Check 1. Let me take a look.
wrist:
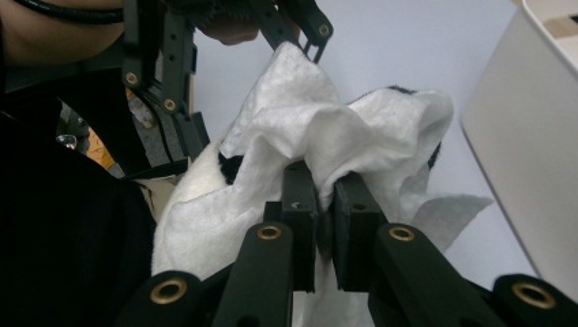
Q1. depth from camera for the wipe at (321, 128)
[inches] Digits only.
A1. 3.5

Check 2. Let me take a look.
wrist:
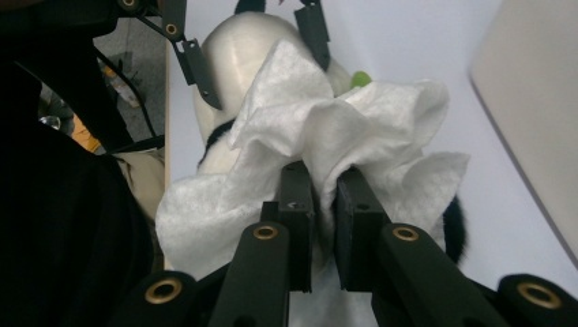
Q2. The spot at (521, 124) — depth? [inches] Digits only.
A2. 9.4

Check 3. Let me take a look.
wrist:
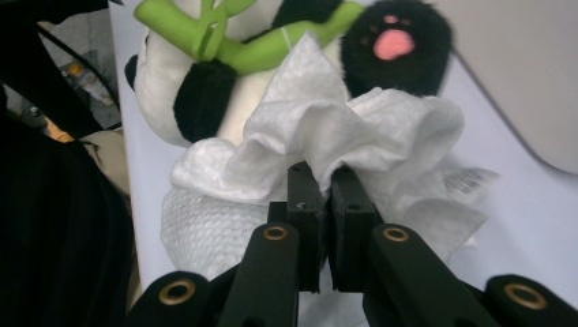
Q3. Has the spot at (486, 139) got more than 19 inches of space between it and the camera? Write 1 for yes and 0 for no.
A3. 0

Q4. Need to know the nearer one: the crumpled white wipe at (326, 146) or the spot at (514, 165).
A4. crumpled white wipe at (326, 146)

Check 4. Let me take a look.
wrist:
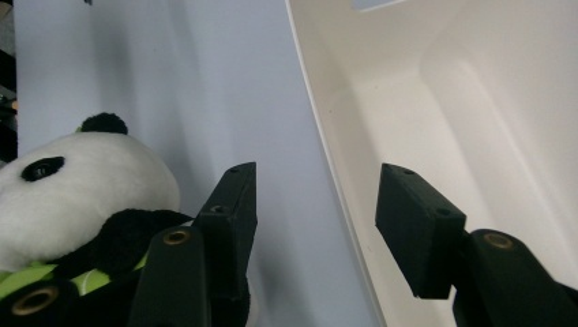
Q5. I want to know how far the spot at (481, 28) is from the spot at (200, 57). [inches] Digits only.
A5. 10.9

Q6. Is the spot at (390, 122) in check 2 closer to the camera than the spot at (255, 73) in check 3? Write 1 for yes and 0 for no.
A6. 1

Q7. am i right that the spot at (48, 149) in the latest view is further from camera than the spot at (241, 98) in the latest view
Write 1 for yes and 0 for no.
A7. 0

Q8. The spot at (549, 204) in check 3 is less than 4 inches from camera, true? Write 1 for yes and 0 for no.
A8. 0

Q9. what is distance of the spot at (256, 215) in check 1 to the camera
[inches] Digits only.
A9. 3.7

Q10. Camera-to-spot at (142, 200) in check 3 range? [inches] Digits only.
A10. 9.9

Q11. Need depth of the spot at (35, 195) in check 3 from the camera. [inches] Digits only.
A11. 12.0

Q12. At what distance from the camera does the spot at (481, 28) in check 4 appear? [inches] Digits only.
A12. 9.8

